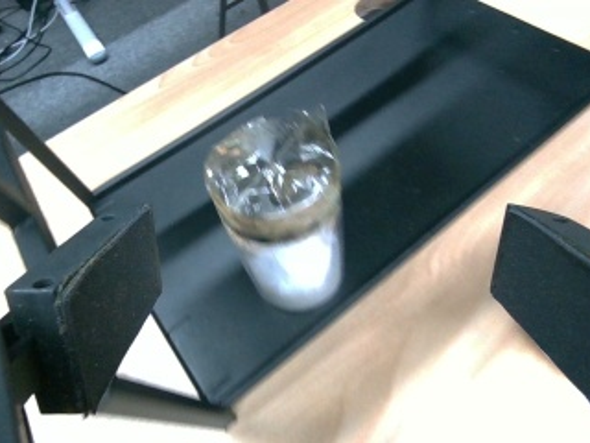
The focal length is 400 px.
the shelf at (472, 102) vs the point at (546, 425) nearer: point at (546, 425)
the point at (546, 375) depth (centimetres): 22.8
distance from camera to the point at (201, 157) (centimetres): 35.2
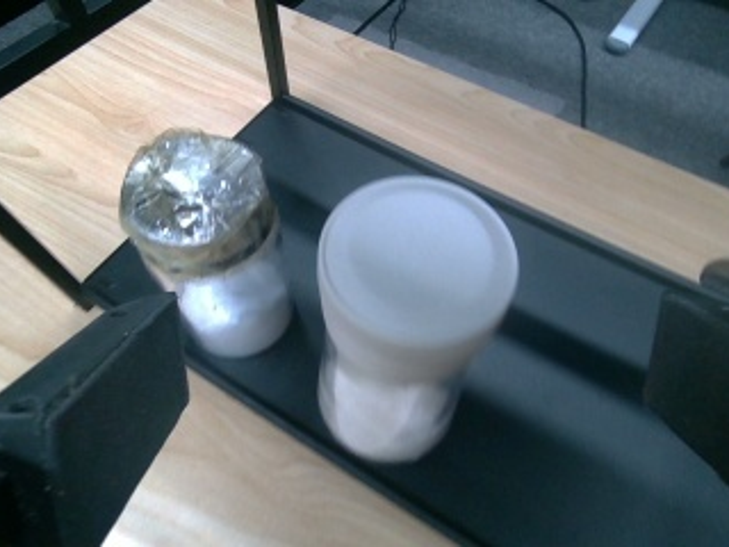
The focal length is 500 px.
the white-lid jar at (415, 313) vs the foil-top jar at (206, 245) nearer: white-lid jar
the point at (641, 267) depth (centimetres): 30.6
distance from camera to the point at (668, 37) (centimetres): 165.4
